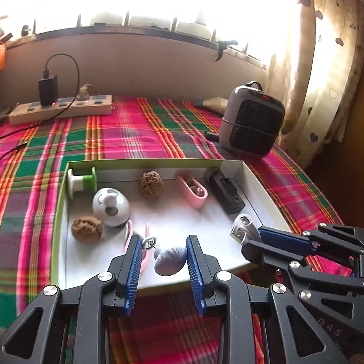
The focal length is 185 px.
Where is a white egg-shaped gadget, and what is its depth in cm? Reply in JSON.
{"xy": [111, 204], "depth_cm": 17.6}
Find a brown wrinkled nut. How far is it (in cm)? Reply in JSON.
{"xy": [87, 226], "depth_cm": 15.0}
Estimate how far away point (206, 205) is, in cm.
22.8
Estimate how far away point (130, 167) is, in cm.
21.7
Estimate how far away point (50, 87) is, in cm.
29.8
